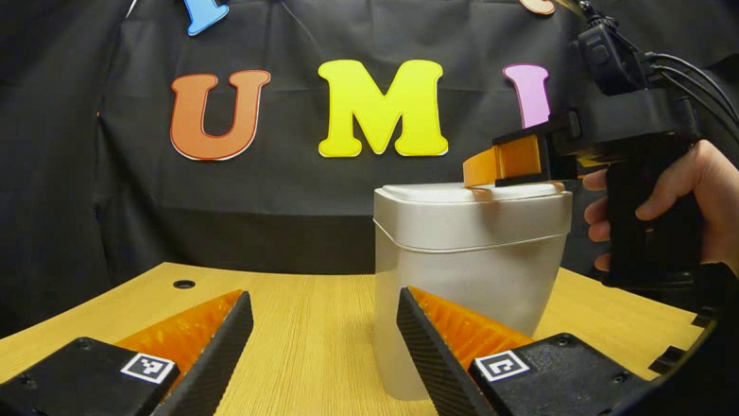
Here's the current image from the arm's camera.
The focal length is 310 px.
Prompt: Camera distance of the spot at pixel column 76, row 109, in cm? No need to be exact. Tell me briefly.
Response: 48 centimeters, roughly.

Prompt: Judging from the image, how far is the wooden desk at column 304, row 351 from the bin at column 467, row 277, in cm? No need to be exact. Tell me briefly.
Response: I get 30 centimeters.

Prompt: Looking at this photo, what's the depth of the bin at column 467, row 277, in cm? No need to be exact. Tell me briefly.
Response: The camera is 24 centimeters from the bin at column 467, row 277.

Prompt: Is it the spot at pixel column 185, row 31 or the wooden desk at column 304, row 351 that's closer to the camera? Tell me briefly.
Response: That would be the wooden desk at column 304, row 351.

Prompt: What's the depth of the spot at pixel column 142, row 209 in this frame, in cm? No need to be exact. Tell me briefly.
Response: Estimated at 68 centimeters.

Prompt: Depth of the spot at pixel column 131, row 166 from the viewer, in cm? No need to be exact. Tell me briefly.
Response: About 63 centimeters.

